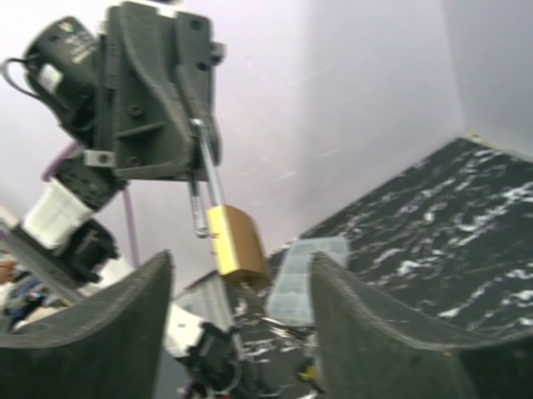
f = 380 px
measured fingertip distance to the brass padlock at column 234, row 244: 2.3 cm.
